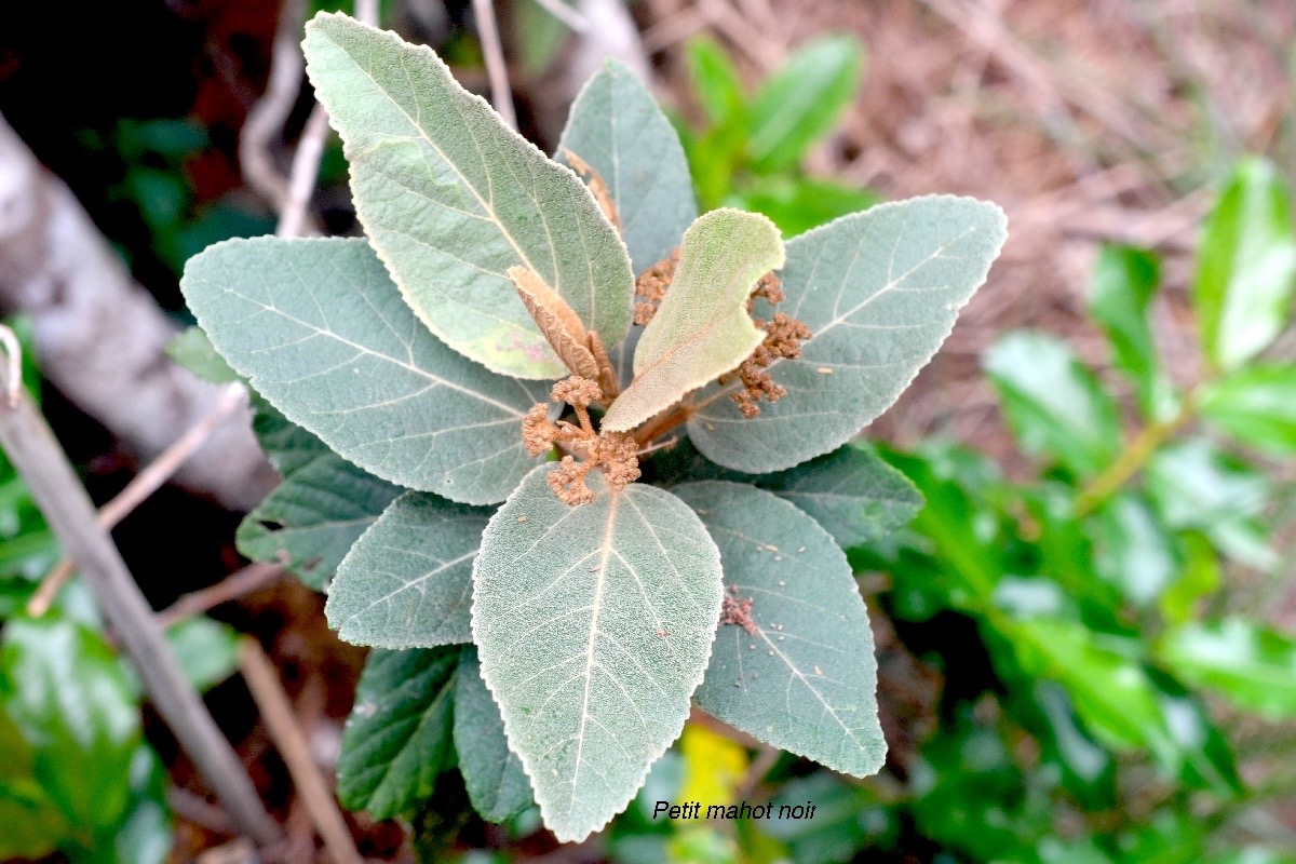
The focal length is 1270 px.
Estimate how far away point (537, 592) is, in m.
0.252
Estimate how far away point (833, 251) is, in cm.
27.7
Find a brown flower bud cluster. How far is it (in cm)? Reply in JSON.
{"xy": [767, 351], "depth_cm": 26.4}
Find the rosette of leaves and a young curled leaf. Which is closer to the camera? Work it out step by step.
Rosette of leaves: pixel (481, 429), depth: about 27.5 cm
Young curled leaf: pixel (701, 313), depth: about 24.3 cm
Comparison: 24.3 < 27.5
Closer to the camera: young curled leaf
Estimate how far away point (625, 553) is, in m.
0.263
